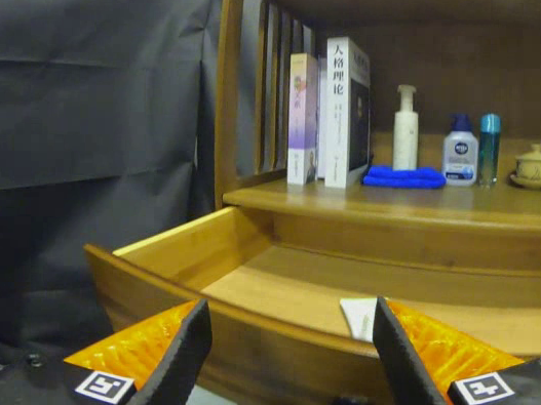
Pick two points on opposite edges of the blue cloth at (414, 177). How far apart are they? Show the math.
Actual size ≈ 13.2 cm
Opposite edges: (364, 176), (445, 179)
Size in the image = √((445 - 364)² + (179 - 176)²) = 81 px
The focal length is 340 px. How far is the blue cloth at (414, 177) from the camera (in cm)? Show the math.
Depth = focal length · actual size / size in the image = 340 · 13.2 / 81 = 55.4 cm
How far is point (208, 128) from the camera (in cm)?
96.5
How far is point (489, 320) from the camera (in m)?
0.287
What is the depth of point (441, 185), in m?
0.502
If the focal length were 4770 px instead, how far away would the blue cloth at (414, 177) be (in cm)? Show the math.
Depth = focal length · actual size / size in the image = 4770 · 13.2 / 81 = 777.3 cm
